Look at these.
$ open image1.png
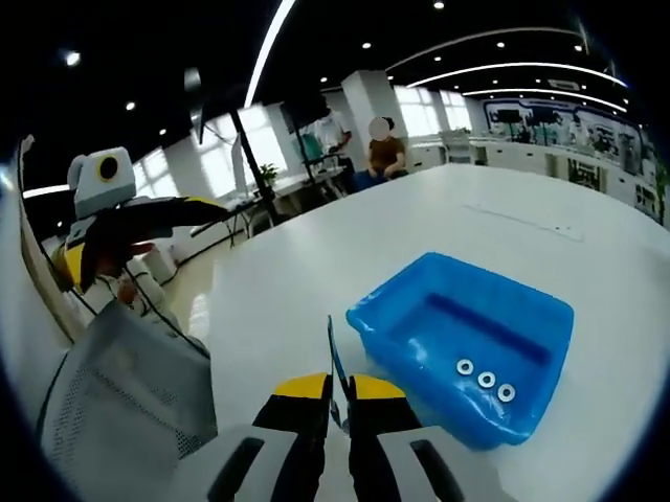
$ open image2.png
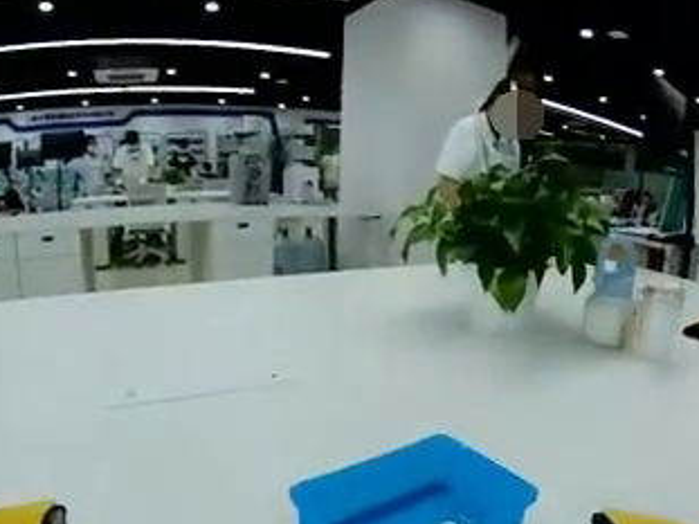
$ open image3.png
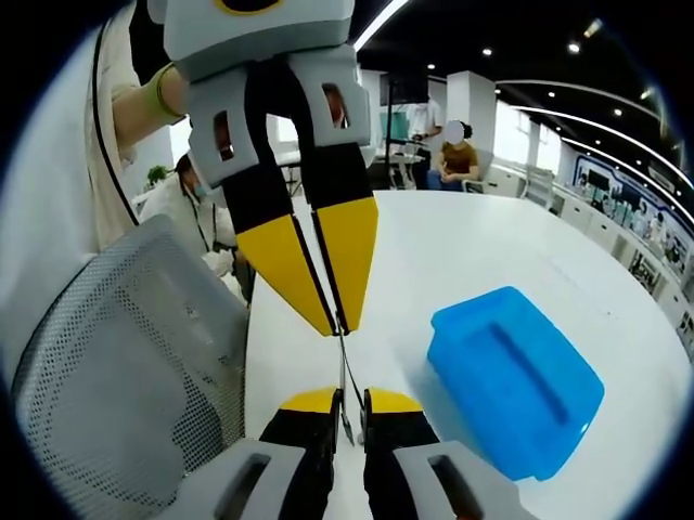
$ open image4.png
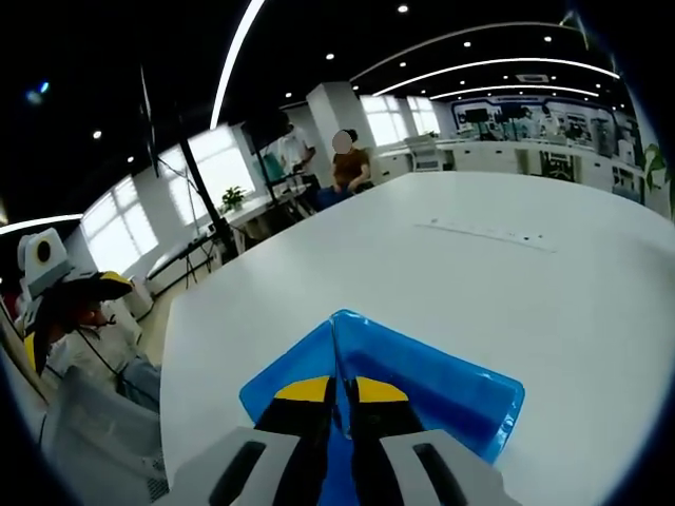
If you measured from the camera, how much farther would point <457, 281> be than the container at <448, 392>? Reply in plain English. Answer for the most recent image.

0.13 m behind.

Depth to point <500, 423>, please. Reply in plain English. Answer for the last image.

It's about 0.08 m away.

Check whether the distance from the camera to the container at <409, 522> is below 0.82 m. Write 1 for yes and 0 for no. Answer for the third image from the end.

1

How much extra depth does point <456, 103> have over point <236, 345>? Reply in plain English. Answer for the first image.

3.98 m, approximately.

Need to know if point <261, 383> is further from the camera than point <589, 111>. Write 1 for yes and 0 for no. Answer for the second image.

0

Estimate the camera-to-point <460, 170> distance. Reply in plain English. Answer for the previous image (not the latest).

I'd say 1.76 m.

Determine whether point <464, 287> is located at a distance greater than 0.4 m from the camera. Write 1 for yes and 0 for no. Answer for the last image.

0

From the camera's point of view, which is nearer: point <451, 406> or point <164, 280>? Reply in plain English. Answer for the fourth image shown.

Point <451, 406> is closest.

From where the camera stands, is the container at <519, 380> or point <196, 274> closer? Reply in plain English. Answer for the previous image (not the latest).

I'd say the container at <519, 380>.

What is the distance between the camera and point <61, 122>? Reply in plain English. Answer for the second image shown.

I'd say 4.94 m.

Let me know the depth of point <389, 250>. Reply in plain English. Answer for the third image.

Depth: 0.37 m.

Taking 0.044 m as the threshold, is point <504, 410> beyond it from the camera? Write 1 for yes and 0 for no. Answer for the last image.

1

